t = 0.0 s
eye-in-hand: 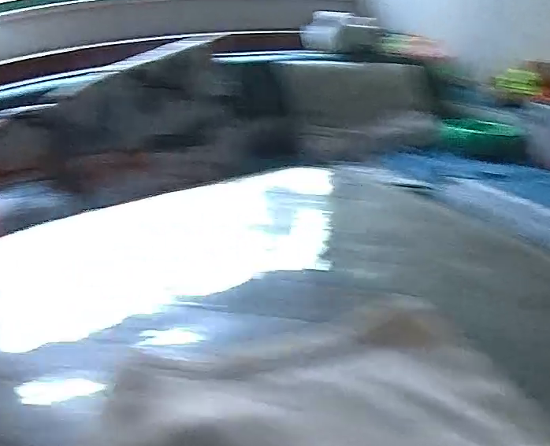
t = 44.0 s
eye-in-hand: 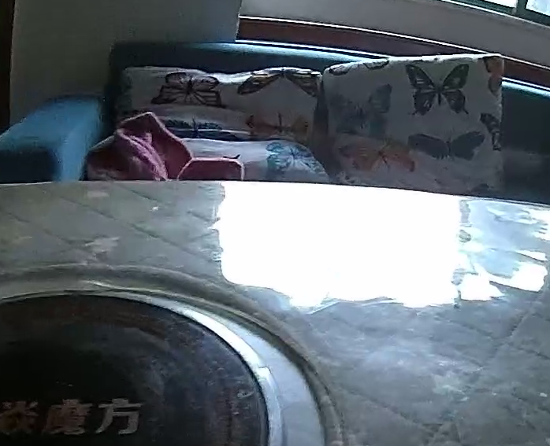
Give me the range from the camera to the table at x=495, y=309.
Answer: Around 14 in
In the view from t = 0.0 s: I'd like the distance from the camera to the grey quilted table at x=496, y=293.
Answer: Around 16 in
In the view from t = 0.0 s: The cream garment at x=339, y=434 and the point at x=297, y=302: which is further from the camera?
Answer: The point at x=297, y=302
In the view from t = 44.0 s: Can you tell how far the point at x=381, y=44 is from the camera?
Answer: Around 92 in
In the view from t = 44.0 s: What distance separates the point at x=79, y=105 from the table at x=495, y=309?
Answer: Around 58 in
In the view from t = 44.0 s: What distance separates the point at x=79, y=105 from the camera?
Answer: Around 62 in
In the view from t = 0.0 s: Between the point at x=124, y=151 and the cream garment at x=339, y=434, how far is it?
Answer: Around 66 in
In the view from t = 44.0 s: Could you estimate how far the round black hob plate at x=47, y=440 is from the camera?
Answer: Around 9 in
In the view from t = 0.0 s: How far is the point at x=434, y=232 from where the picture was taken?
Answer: Around 21 in
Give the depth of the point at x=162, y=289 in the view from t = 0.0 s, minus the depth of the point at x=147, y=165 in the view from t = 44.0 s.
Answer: -38 in
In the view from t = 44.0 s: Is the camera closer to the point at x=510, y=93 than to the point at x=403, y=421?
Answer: No
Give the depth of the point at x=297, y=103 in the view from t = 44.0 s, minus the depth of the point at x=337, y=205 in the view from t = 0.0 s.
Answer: 47 in
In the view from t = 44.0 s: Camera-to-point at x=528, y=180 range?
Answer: Around 79 in
